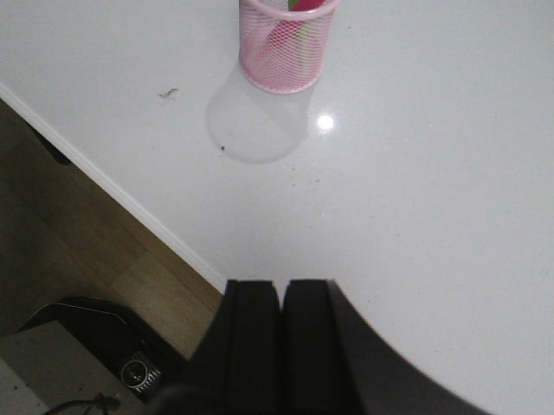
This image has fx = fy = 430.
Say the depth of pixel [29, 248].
1.136 m
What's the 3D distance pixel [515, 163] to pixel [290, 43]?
0.231 m
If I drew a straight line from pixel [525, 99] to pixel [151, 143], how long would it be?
0.357 m
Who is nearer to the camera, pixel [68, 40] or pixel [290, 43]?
pixel [290, 43]
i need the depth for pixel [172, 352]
1.058 m
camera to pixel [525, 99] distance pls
0.417 m
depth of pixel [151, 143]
0.375 m
